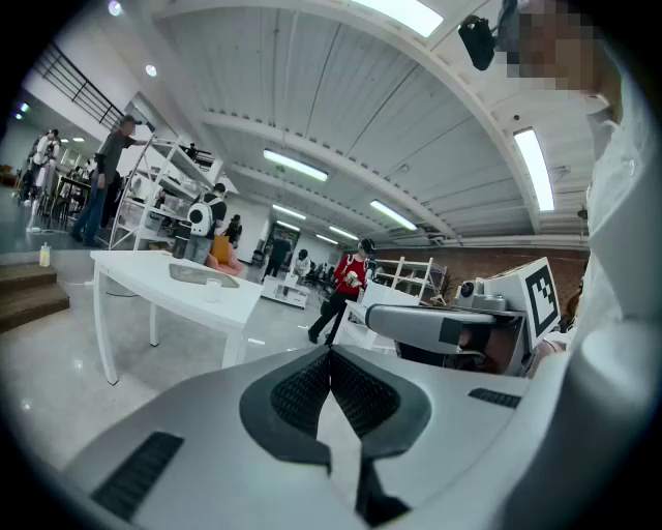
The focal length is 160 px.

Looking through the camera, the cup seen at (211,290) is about 0.50 metres away.
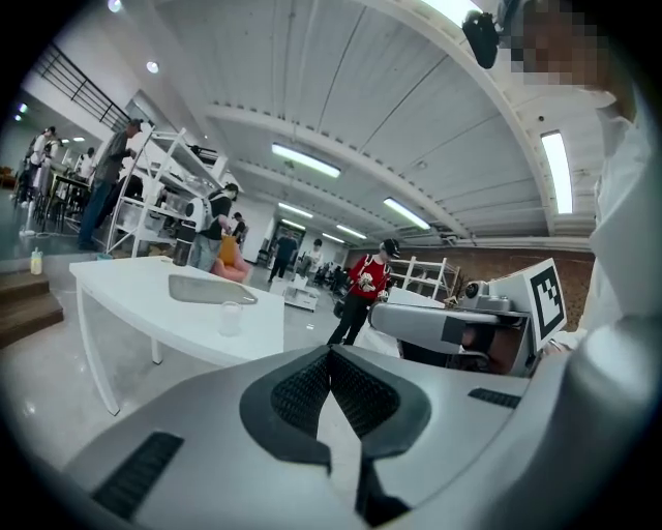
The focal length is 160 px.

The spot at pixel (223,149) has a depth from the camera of 2.64 metres.
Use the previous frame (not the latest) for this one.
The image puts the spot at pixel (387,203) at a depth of 3.41 metres.
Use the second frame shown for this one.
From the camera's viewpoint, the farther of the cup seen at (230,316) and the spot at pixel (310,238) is the spot at pixel (310,238).
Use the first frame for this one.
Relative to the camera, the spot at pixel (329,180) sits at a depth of 3.30 metres.
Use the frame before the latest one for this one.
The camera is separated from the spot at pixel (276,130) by 2.01 metres.
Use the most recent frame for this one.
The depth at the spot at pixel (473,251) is 2.90 metres.
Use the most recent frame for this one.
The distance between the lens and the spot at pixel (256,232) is 5.16 metres.
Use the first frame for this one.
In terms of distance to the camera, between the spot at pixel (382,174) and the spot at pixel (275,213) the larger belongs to the spot at pixel (275,213).
